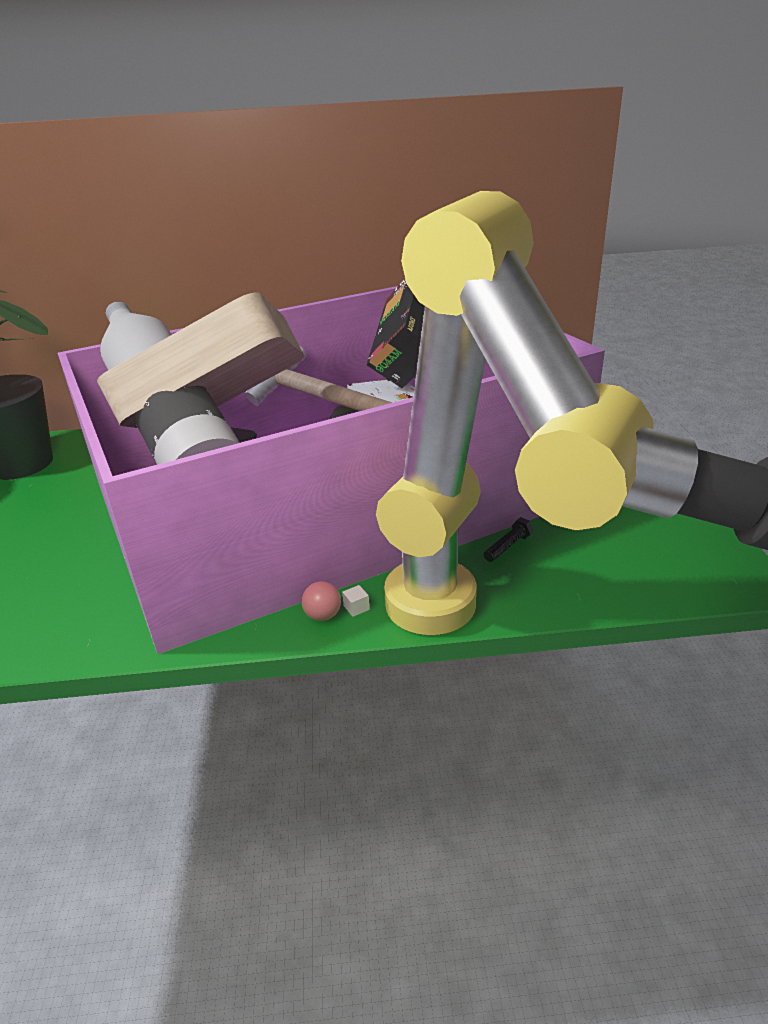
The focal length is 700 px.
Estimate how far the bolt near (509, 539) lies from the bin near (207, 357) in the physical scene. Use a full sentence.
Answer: The segment joining the bin near (207, 357) and the bolt near (509, 539) has a length of 424 mm.
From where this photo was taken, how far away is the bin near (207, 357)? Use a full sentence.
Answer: Along the camera's viewing axis, the bin near (207, 357) is 749 mm out.
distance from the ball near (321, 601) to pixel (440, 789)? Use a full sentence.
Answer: Measured point to point, the ball near (321, 601) and pixel (440, 789) are 963 mm apart.
